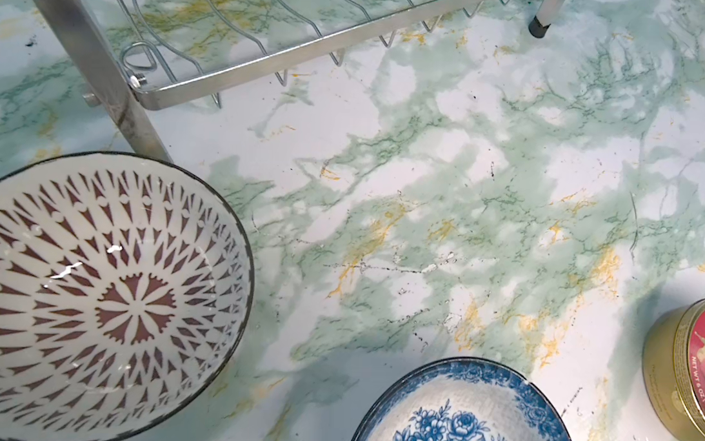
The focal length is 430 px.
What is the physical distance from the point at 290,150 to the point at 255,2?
0.112 metres

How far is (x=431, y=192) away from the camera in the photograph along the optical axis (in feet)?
0.994

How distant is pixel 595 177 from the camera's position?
325 mm

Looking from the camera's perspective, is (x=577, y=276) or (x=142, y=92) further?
(x=577, y=276)

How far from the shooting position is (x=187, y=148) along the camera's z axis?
0.296m

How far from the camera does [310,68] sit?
1.076 feet

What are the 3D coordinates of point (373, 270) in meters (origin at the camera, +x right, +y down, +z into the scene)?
(0.016, 0.030, 0.279)

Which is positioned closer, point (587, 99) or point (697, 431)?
point (697, 431)

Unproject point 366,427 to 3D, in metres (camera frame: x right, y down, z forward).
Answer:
(0.008, 0.087, 0.193)

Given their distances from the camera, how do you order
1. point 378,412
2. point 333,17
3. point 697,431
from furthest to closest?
point 333,17, point 697,431, point 378,412

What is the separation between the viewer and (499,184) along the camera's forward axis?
1.022ft

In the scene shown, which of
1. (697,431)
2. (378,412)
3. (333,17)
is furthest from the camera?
(333,17)

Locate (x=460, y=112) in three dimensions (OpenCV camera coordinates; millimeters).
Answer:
(86, -78, 331)

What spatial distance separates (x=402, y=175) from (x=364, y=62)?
88mm

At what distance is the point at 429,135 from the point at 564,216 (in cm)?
11.8

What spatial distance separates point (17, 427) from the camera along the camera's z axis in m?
0.190

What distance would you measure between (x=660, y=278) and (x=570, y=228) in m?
0.086

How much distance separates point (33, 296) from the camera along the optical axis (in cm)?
23.3

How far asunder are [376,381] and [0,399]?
0.159 metres

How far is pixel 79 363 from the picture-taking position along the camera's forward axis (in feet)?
0.754

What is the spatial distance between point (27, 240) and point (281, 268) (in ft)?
0.362

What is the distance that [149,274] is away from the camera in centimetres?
25.1

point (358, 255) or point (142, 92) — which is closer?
point (142, 92)
